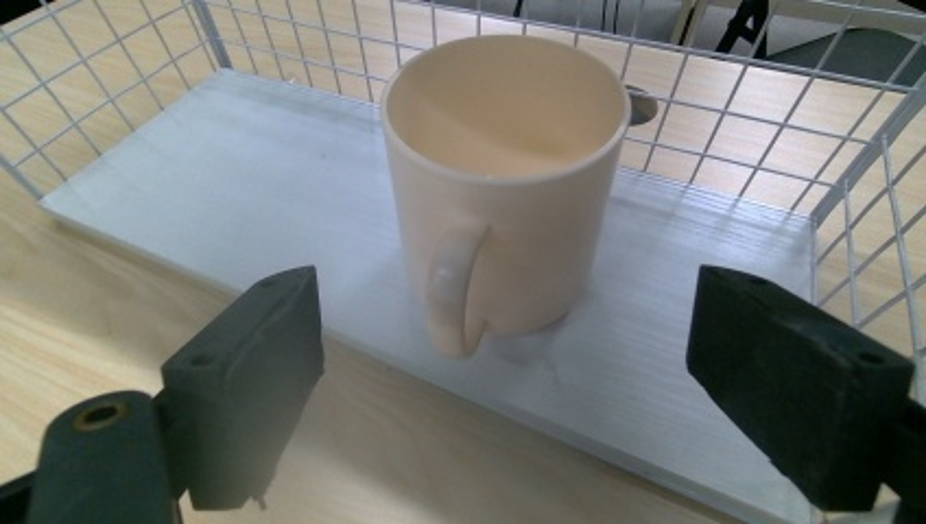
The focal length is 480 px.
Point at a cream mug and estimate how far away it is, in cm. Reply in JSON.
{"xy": [505, 105], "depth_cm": 19.6}
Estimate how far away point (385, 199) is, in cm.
25.9
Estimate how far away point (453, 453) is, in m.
0.19
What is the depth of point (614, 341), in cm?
19.9
